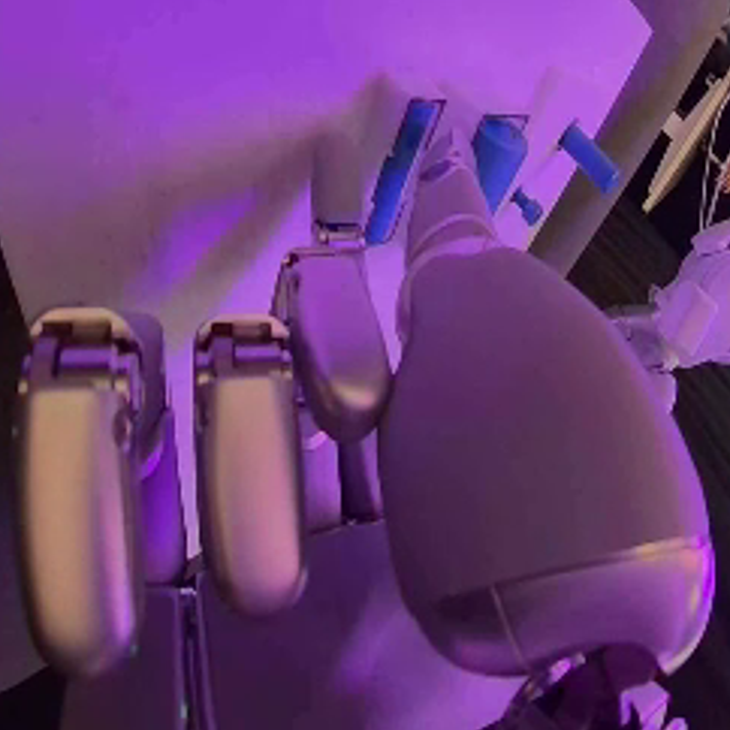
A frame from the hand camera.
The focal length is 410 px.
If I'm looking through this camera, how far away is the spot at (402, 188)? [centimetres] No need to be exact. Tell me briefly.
It's about 14 cm away.
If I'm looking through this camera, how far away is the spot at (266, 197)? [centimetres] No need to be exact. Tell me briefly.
It's about 12 cm away.
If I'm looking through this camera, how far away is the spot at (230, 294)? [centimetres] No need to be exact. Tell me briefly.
It's about 14 cm away.
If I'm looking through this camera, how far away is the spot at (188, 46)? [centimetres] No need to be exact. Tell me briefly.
It's about 7 cm away.
